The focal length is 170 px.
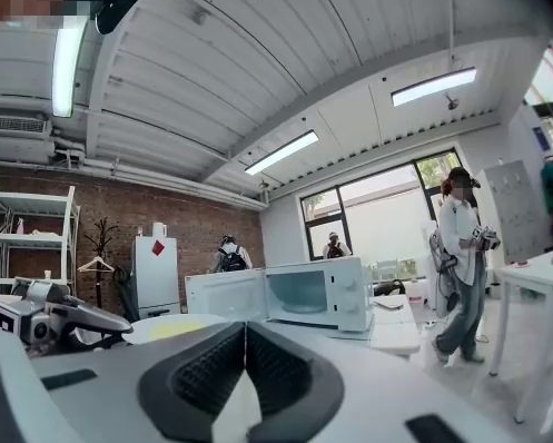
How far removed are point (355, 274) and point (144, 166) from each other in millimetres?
3035

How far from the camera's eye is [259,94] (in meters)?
1.609

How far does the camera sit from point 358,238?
9.990ft

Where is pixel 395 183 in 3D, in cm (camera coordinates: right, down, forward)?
(215.7, -71.2, 281.2)

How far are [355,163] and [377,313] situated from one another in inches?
115.91

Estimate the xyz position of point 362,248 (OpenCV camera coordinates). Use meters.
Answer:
(1.585, 0.472, 2.987)

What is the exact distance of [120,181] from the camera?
5.898ft

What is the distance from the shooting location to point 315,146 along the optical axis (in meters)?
2.643

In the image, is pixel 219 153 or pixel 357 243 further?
pixel 357 243

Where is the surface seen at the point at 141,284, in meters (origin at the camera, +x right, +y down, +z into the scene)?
(-1.383, 0.643, 1.318)

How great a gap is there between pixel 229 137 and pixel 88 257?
2440 millimetres

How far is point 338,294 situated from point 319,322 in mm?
117

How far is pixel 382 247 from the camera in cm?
281.0

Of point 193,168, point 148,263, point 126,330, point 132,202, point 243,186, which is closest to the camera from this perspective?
point 126,330

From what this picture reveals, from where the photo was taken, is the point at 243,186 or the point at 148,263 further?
the point at 243,186

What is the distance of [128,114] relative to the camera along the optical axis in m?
1.269

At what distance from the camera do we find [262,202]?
3.967 meters

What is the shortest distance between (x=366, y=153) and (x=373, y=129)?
1.811ft

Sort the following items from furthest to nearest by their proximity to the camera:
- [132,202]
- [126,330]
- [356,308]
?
1. [132,202]
2. [356,308]
3. [126,330]

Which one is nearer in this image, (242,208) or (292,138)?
(292,138)

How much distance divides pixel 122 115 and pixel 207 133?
105.3 centimetres

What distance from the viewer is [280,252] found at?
3.738 metres

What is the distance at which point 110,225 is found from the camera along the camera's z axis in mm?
1572
